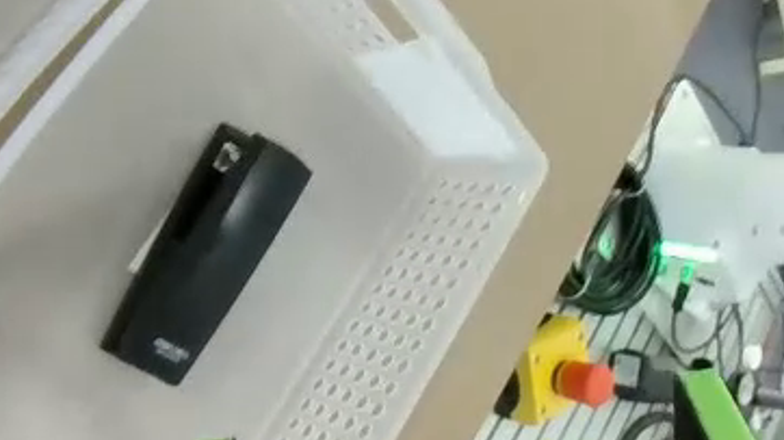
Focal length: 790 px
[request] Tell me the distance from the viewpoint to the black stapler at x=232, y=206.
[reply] About 31.8 cm
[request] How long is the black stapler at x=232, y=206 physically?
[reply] About 10.9 cm
